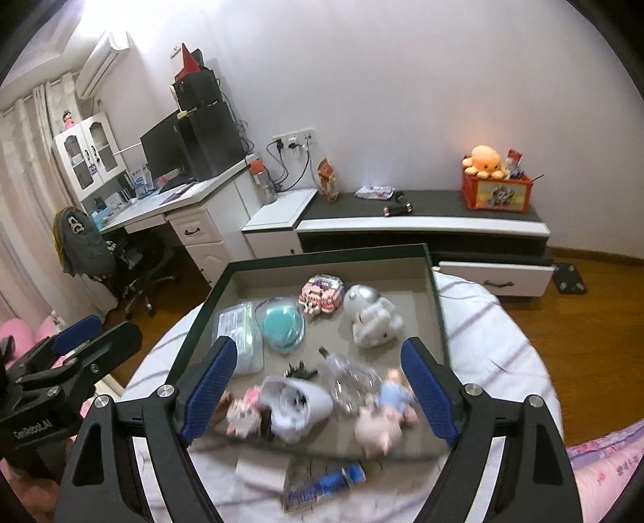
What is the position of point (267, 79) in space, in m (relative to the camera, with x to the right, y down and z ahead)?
(-0.257, -1.015, 0.968)

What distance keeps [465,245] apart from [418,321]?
833 mm

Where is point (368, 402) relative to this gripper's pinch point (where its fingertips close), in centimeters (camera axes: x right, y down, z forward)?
(4.1, 6.7, 5.2)

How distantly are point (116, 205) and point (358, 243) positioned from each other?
2.230 m

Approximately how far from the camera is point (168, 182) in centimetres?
144.3

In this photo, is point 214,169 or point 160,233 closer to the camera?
point 214,169

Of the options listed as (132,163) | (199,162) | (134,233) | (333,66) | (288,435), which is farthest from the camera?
(132,163)

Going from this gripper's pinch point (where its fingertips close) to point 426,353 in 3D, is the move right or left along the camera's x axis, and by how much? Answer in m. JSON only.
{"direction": "right", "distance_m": 0.045}

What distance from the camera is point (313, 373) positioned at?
0.247 metres

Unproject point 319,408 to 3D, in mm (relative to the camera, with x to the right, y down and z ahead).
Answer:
(1, 107, 181)

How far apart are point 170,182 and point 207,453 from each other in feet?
5.728

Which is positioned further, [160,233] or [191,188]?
[160,233]

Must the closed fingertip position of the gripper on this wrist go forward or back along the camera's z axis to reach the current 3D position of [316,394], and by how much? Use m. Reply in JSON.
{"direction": "forward", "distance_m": 0.063}

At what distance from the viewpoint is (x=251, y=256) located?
1.318m

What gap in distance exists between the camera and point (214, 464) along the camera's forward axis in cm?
18.7

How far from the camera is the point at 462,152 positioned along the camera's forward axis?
3.143 ft

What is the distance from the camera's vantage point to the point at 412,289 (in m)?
0.301

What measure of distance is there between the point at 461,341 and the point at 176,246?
2.555 meters

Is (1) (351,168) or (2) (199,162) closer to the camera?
(2) (199,162)

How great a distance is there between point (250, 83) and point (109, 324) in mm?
2259

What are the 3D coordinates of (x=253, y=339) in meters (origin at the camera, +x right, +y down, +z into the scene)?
(-0.072, 0.071, 0.266)

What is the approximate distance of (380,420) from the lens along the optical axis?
16.3cm

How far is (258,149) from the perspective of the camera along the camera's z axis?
1.278m

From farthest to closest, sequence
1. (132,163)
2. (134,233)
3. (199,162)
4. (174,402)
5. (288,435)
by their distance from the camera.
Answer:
(132,163), (134,233), (199,162), (288,435), (174,402)

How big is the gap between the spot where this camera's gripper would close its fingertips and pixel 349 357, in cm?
14.1

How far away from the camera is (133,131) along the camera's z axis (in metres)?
1.374

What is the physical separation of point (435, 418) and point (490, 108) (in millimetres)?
1321
